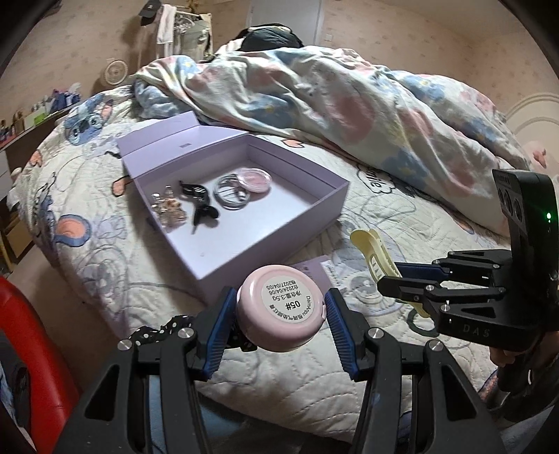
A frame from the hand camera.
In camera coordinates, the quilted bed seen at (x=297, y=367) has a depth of 16.4 cm.
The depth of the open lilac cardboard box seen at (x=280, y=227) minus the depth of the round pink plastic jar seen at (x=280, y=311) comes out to 9.8 cm.
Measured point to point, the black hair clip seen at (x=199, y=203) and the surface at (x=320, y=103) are 39.6 cm apart.
